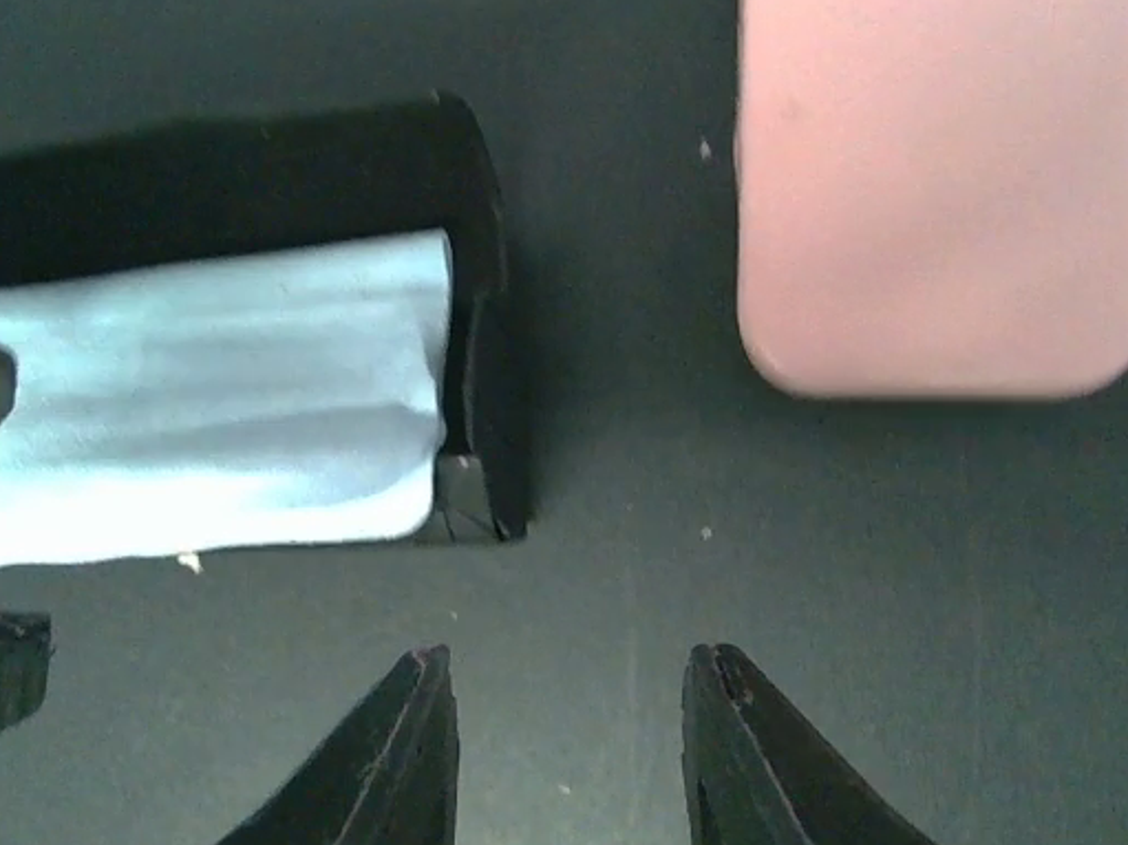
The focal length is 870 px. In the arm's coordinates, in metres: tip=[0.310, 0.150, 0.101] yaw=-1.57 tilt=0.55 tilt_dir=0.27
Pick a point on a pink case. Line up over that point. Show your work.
Pink case: pixel (943, 144)
Spot straight below the gripper: (638, 578)
Gap right in the image ≈ 0.056 m
Gap up in the image ≈ 0.080 m
Image right, in the arm's axes = (cos(yaw), sin(yaw)) = (cos(-1.57), sin(-1.57)) = (0.001, -1.000)
Image up, in the arm's axes = (-sin(yaw), cos(yaw)) = (1.000, 0.001)
Move = gap right * image right + gap up * image up = 0.056 * (0.001, -1.000) + 0.080 * (1.000, 0.001) = (0.080, -0.056) m
Target = tip + move = (0.310, 0.150) + (0.080, -0.056) = (0.390, 0.094) m
Distance to move = sqrt(0.080^2 + (-0.056)^2) = 0.098 m
Lined up before moving (within 0.02 m)? 0.098 >= 0.02, so no
